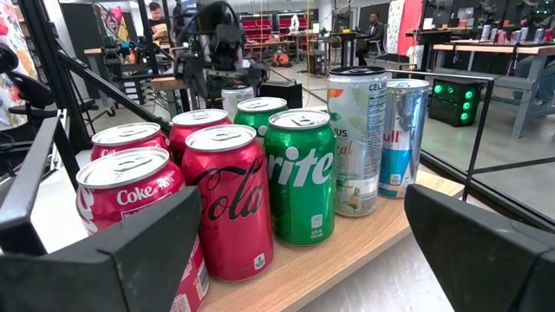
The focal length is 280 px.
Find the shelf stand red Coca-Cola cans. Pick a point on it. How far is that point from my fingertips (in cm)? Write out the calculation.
Where the fingertips would meet: at (304, 203), depth ≈ 10.9 cm
Shelf stand red Coca-Cola cans: at (227, 204), depth ≈ 21.0 cm
Forward = object depth - fingertip depth = 21.0 - 10.9 = 10.1 cm
Right of the fingertips ≈ -4.8 cm
Down from the fingertips ≈ 1.7 cm
Total distance = √(forward² + right² + down²) = √(10.1² + (-4.8)² + 1.7²) = 11.3 cm
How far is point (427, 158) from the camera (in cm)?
51.9
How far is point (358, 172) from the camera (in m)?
0.29
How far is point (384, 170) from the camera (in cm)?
33.9
